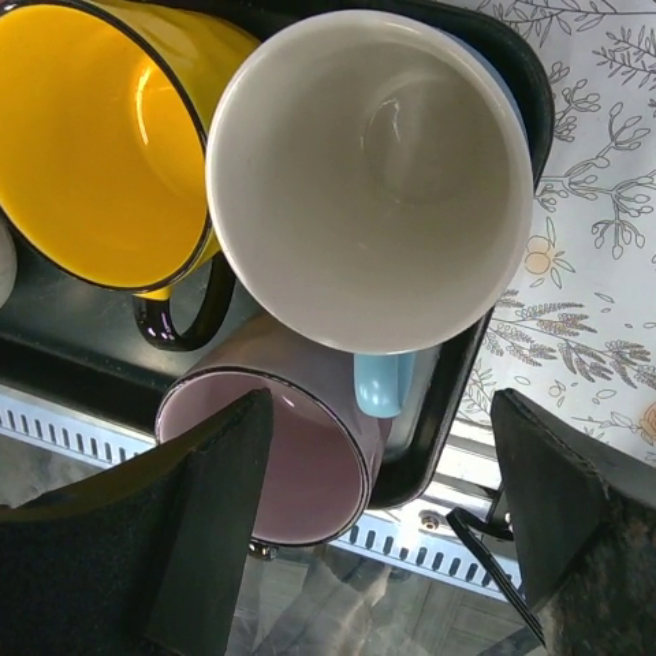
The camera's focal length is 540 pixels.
Suppose someone stood far beyond both objects, looking straight back toward the camera. Which would be nearer to them, the light blue cup at column 369, row 171 or the metal rail at column 394, row 554? The metal rail
To get the metal rail at column 394, row 554 sharp after focusing on the light blue cup at column 369, row 171, would the focus have to move closer in? No
